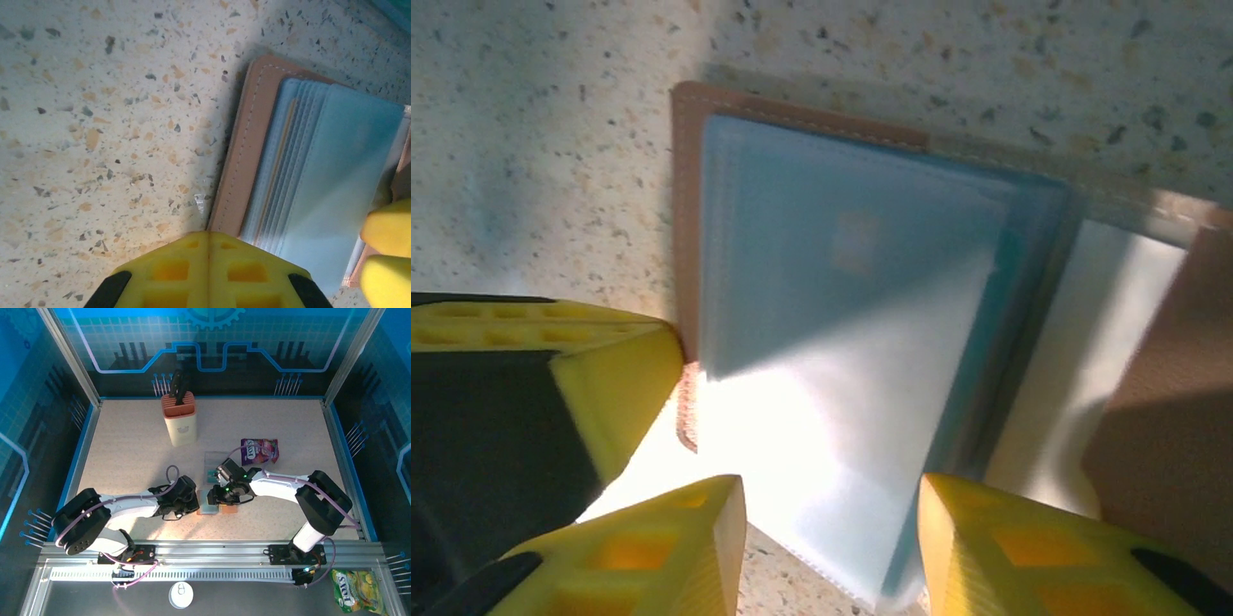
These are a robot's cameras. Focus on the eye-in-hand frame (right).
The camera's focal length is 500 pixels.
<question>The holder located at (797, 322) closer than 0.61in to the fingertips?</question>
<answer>no</answer>
